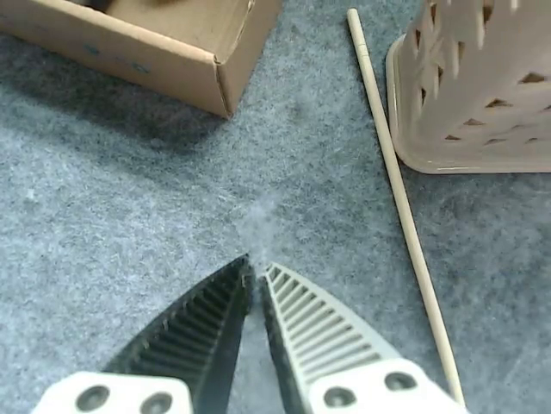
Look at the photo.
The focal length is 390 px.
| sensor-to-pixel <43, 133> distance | 7.4 inches |
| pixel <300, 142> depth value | 7.4 inches |
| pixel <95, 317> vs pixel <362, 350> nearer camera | pixel <362, 350> |
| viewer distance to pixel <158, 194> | 7.2 inches |
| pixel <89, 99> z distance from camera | 7.5 inches |
